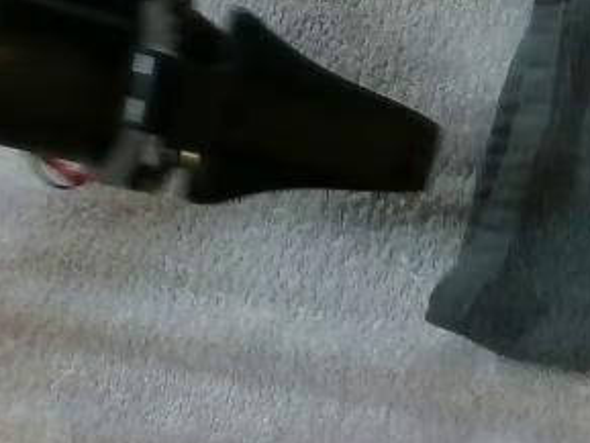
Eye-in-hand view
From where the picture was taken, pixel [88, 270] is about 576 millimeters away.
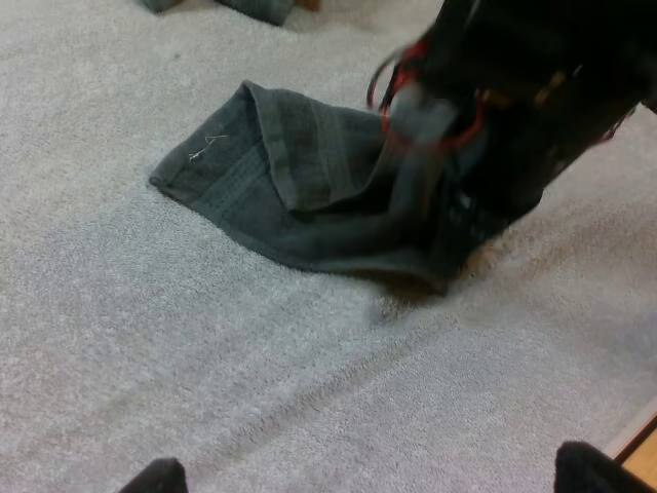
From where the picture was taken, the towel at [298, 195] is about 468 millimeters away.
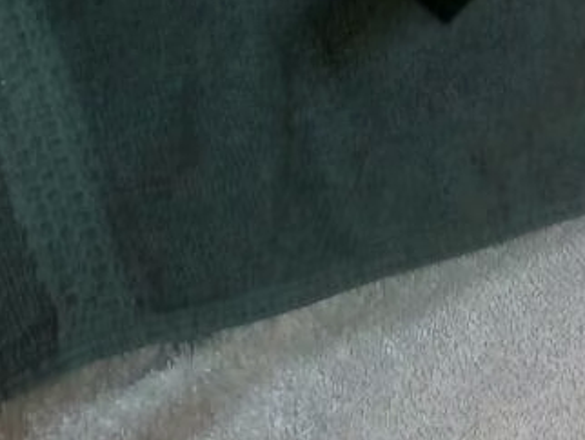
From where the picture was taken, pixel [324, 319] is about 333 millimeters away.
